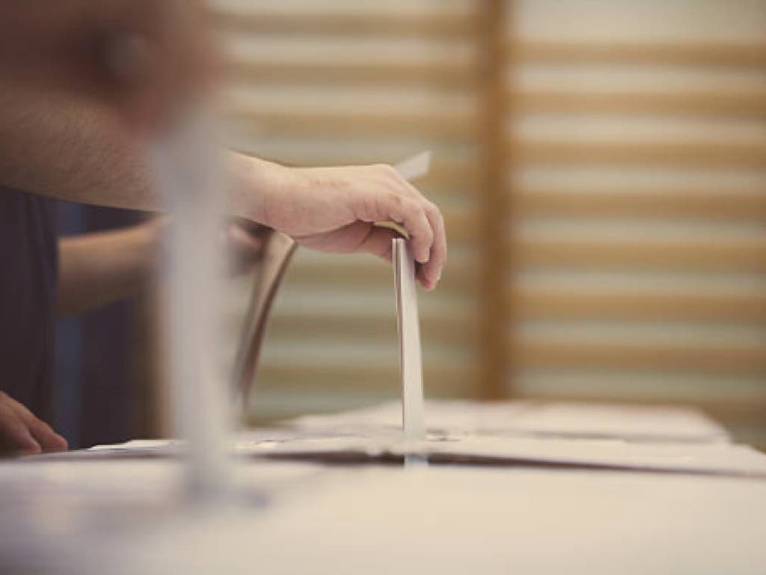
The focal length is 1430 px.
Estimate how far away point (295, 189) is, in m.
1.06
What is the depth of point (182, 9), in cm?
60.7
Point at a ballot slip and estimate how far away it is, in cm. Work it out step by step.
Position in the image: (408, 317)
Opposite edges: (408, 159), (411, 439)
Size in the image = √((411 - 408)² + (439 - 159)²) = 280 px
Actual size ≈ 20.0 cm
Distance from the camera = focal length · actual size / size in the image = 1430 · 20.0 / 280 = 102.1 cm
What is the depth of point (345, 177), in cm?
107.2
